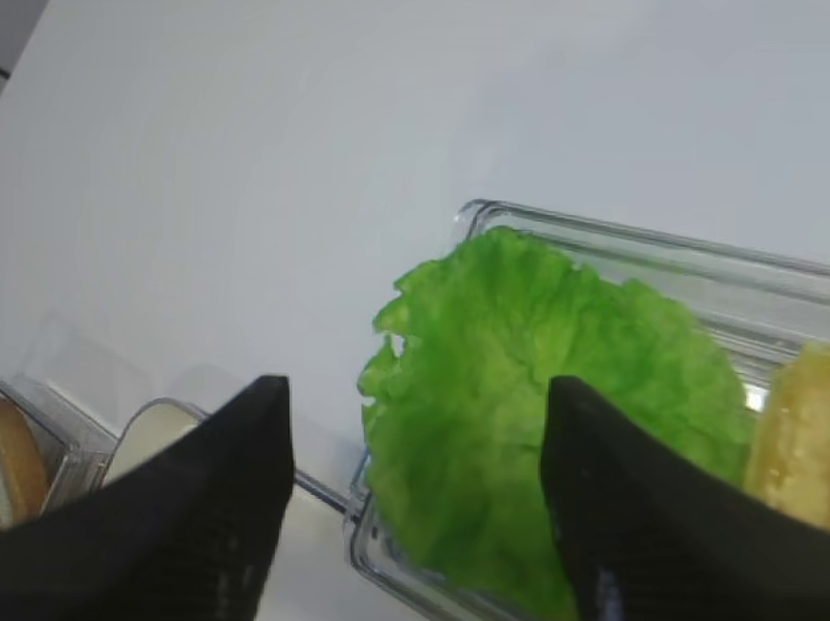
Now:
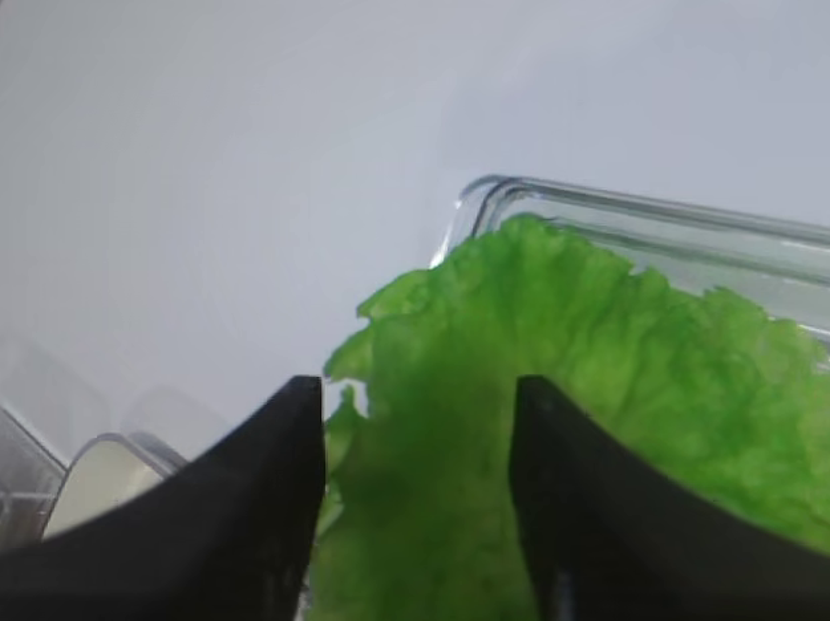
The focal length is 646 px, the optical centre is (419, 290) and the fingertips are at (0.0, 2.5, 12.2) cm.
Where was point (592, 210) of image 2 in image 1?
[547, 224]
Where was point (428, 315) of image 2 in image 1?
[442, 288]
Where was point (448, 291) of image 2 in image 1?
[454, 272]
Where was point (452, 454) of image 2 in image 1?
[457, 378]
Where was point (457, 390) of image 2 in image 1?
[461, 336]
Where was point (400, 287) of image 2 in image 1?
[422, 270]
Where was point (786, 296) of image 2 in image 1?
[675, 284]
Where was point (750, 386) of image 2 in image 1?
[651, 343]
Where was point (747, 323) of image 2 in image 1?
[649, 301]
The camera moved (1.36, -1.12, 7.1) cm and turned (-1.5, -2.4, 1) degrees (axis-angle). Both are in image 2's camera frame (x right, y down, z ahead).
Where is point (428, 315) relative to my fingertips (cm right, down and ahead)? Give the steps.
Same point in image 1: (442, 288)
Lens distortion: small
Without the rotation = (442, 288) rotated by (1.5, 2.4, -1) degrees = (469, 270)
Parallax in y = 270 - 315 = -45 px
Pixels from centre = 270 - 290 = -20 px
Depth = (focal length * move down - pixels from centre * move ahead) / parallax = (646 * (-1.12) - (-20) * 7.1) / (-45) = (-723.52 - (-142)) / (-45) = -581.52 / (-45) = 12.9 cm
Right of the camera = (x - centre x) * depth / focal length = (428 - 419) * 12.9 / 646 = 0.2 cm
Down from the camera = (y - centre y) * depth / focal length = (315 - 290) * 12.9 / 646 = 0.5 cm
From the fingertips = (right, down, depth) - fingertips = (0.2, 0.5, 12.9) - (0.0, 2.5, 12.2) = (0.2, -2.0, 0.7) cm
Between the fingers? maybe
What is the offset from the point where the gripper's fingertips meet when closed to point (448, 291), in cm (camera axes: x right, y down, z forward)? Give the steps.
Same point in image 1: (454, 272)
Lens distortion: small
Without the rotation = (454, 272) rotated by (1.5, 2.4, -1) degrees = (481, 254)
Parallax in y = 254 - 291 = -37 px
Pixels from centre = 254 - 290 = -36 px
Depth = (focal length * move down - pixels from centre * move ahead) / parallax = (646 * (-1.12) - (-36) * 7.1) / (-37) = (-723.52 - (-255.6)) / (-37) = -467.92 / (-37) = 12.6 cm
Right of the camera = (x - centre x) * depth / focal length = (448 - 419) * 12.6 / 646 = 0.6 cm
Down from the camera = (y - centre y) * depth / focal length = (291 - 290) * 12.6 / 646 = 0.0 cm
From the fingertips = (right, down, depth) - fingertips = (0.6, 0.0, 12.6) - (0.0, 2.5, 12.2) = (0.6, -2.5, 0.4) cm
Between the fingers? no
